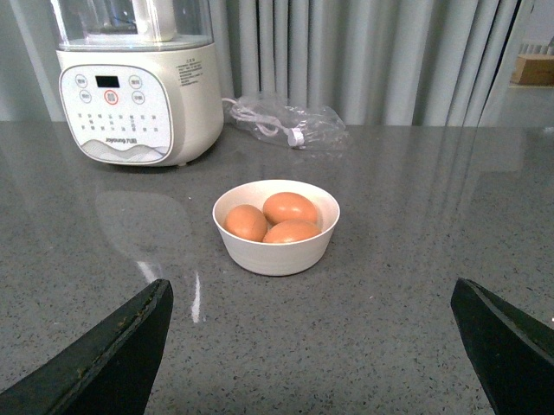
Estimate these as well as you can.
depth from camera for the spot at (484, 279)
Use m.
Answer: roughly 0.306 metres
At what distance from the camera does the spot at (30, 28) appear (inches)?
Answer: roughly 25.7 inches
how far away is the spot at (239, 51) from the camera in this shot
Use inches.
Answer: roughly 26.1 inches
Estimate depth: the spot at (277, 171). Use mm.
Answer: roughly 514 millimetres
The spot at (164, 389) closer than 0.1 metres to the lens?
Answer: no
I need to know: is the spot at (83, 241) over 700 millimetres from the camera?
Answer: no
